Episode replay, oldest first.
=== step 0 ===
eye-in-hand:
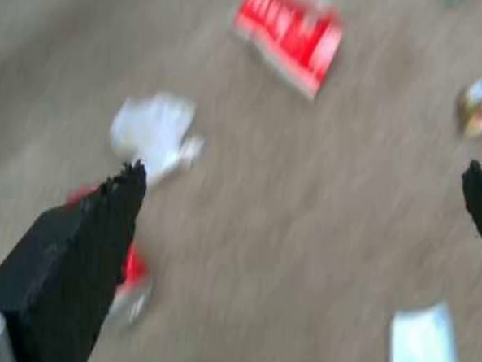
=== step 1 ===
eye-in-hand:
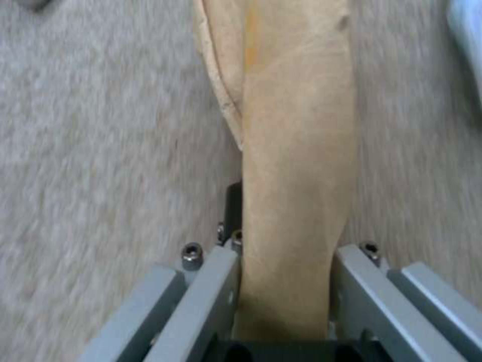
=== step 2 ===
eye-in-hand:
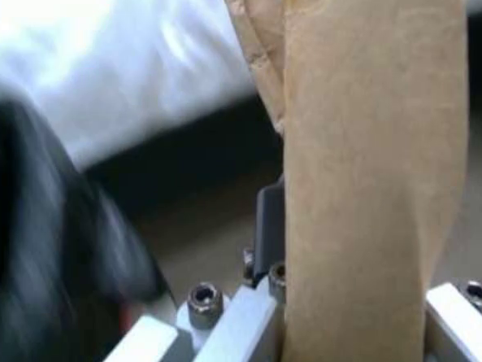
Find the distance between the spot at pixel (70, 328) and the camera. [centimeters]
26.1
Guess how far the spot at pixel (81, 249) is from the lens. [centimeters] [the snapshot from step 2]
28.0
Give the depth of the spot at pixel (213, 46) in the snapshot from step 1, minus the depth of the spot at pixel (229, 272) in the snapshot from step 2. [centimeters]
-77.4
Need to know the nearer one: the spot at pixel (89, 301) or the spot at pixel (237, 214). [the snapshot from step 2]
spot at pixel (89, 301)
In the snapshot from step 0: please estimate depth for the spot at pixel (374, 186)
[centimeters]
42.1
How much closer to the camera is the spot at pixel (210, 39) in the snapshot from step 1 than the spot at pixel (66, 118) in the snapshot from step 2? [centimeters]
49.4
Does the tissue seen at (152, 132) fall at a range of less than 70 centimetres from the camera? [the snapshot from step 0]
yes
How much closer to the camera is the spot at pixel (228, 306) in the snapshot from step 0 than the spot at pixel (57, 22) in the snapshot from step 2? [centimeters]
17.4
